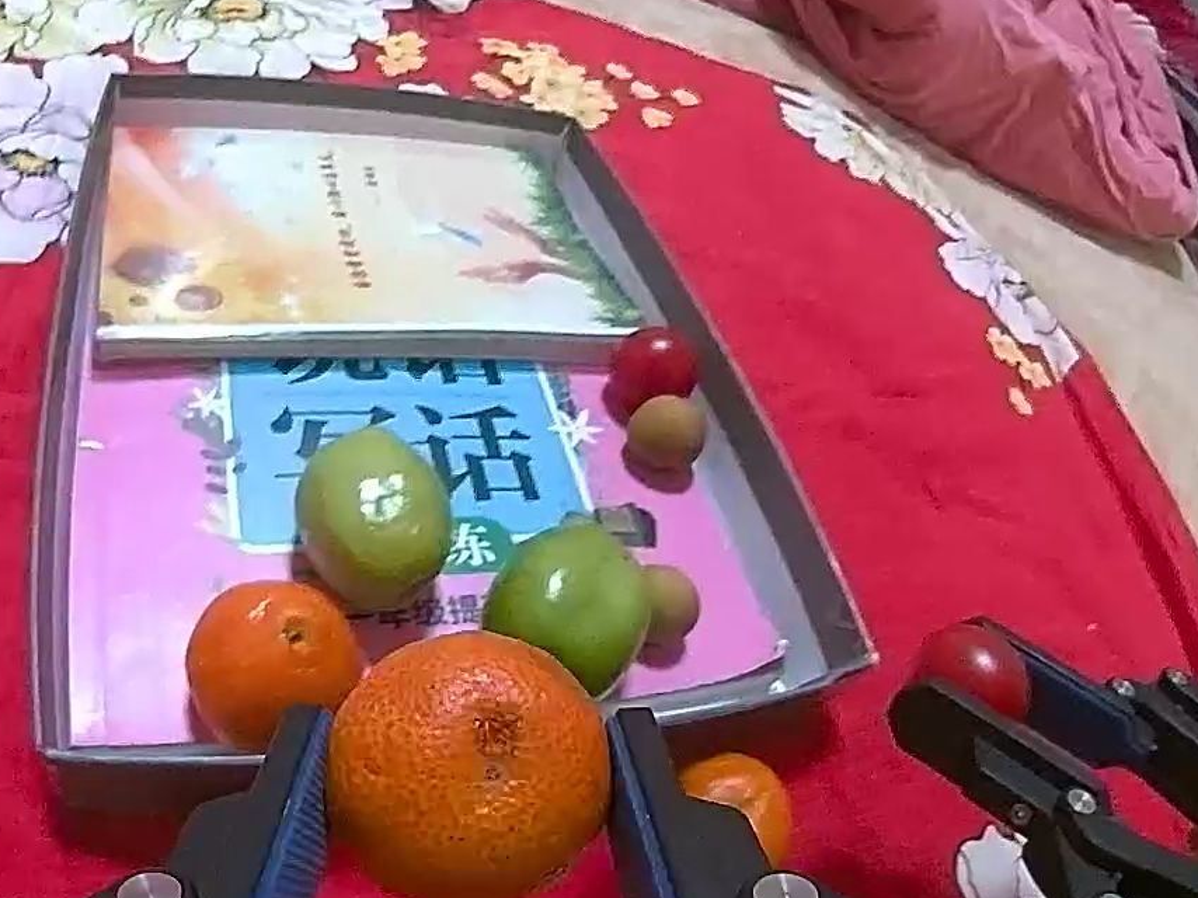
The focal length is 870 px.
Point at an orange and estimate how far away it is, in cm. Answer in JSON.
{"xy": [469, 771], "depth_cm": 10.0}
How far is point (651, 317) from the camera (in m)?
0.337
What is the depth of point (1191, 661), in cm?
31.9
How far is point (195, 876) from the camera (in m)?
0.082
